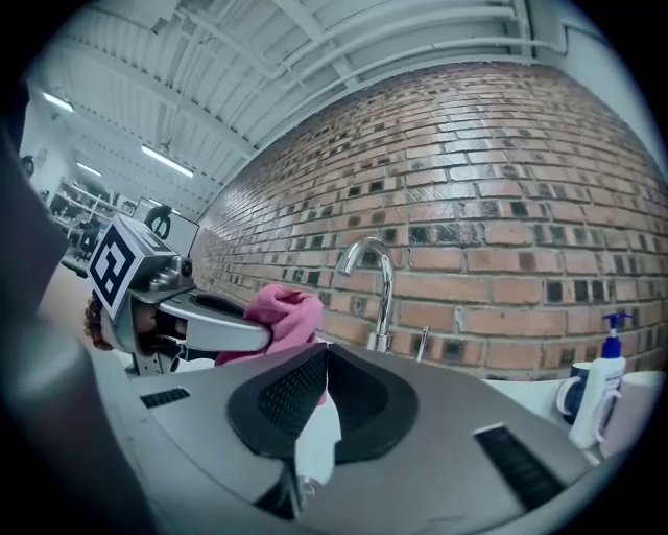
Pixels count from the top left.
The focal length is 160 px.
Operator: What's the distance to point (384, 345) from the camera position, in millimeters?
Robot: 251 mm
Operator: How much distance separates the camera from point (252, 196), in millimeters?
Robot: 1108 mm
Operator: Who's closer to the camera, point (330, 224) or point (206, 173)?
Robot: Point (330, 224)
